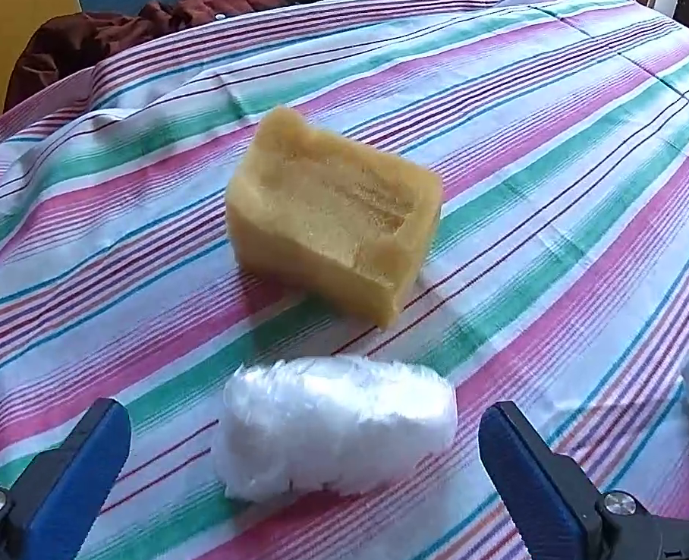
Q1. Say which is more distant from the camera: point (182,404) or the striped cloth at pixel (611,165). Answer in JSON.
A1. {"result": "striped cloth at pixel (611,165)"}

Q2. Tell me which of point (298,211) and the white plastic wad at pixel (335,427) sits nearer to the lens. Answer in JSON.
A2. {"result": "white plastic wad at pixel (335,427)"}

Q3. I'd like the distance from the camera to point (135,208). Report lengths in cm. Answer in JSON.
A3. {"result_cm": 21.3}

Q4. Please tell me the depth of point (8,468) as seen from the camera. Report lengths in cm. Answer in JSON.
A4. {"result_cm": 13.2}

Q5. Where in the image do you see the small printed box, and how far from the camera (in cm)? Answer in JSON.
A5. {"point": null, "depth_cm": null}

Q6. Can you see the yellow sponge? Answer in JSON.
A6. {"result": true}

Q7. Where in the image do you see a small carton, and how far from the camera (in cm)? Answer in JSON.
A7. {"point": null, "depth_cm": null}

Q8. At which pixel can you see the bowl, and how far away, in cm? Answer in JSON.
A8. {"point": null, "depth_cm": null}

